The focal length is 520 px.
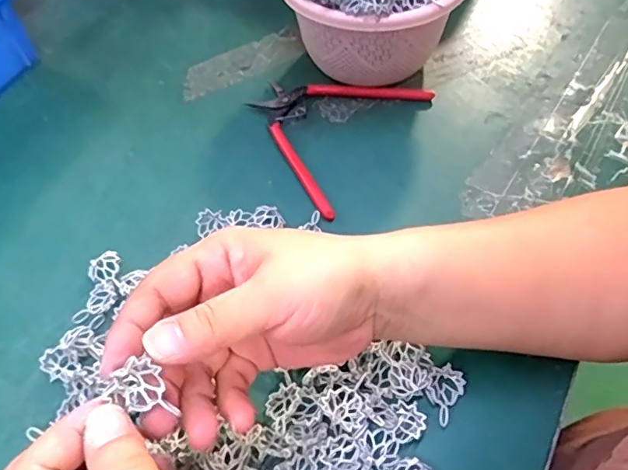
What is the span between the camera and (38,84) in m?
0.467

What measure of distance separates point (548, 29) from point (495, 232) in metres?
0.310

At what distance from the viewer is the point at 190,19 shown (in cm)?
51.5

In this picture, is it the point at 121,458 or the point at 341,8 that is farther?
the point at 341,8

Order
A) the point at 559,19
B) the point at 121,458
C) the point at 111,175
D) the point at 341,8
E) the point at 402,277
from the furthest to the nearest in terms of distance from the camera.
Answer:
the point at 559,19 → the point at 111,175 → the point at 341,8 → the point at 402,277 → the point at 121,458

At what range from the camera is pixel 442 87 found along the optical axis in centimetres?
43.9

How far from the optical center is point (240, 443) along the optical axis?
280 millimetres

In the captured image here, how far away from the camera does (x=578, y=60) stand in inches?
17.83

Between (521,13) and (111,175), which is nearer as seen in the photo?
(111,175)

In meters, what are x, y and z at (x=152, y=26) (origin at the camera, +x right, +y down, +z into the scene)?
(-0.159, -0.204, 0.506)

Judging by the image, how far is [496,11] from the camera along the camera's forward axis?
0.492m

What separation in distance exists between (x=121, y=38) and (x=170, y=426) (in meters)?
0.411

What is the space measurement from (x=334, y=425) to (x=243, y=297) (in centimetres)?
12.1

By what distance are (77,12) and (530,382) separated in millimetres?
535

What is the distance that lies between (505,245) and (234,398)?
146mm

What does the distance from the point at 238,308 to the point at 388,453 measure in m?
0.134

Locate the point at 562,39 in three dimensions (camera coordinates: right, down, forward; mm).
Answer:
(222, -176, 467)

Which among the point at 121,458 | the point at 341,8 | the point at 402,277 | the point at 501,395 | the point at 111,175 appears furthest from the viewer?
the point at 111,175

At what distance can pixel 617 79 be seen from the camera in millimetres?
438

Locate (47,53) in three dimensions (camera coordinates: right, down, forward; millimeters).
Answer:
(-255, -173, 492)

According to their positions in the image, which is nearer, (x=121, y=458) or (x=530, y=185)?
(x=121, y=458)

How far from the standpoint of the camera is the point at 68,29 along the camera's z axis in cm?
51.3

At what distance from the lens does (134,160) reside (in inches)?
16.21
